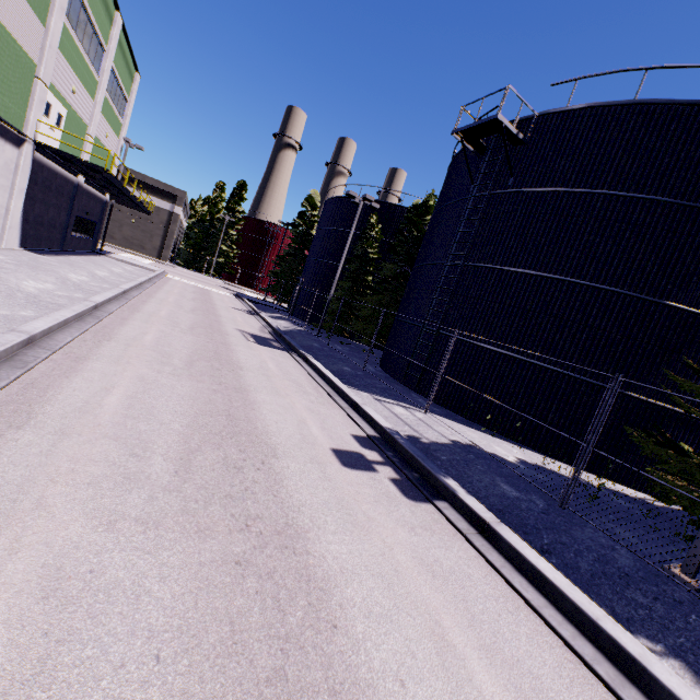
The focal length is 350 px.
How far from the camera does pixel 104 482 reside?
3.93 metres

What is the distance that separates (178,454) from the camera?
4.97 meters

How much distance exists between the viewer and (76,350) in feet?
24.5

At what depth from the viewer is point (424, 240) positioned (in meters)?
19.7

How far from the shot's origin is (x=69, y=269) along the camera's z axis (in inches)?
663

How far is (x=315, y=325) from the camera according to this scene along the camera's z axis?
95.6ft

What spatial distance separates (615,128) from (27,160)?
24091 millimetres

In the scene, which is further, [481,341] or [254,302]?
[254,302]

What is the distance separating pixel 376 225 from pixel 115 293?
19754 millimetres

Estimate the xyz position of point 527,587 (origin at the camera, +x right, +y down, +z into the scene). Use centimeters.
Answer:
(231, 310, 455)

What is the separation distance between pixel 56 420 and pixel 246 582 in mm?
3590

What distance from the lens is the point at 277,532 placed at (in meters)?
4.10

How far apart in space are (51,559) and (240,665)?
1.78 metres

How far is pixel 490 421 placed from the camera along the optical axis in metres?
13.3

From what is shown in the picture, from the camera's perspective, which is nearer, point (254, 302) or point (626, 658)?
point (626, 658)

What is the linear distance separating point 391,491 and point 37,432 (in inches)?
201

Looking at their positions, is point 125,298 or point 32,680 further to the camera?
point 125,298

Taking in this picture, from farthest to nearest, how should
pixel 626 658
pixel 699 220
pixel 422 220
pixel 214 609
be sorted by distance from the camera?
pixel 422 220 > pixel 699 220 > pixel 626 658 > pixel 214 609

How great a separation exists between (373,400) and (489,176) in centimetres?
1098

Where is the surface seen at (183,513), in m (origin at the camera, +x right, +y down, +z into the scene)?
(-1.85, 1.81, 3.88)

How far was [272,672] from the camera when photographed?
8.57 feet

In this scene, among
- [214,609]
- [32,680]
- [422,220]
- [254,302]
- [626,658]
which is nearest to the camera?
[32,680]

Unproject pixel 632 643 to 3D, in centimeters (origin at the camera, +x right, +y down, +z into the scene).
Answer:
(310, 322, 384)
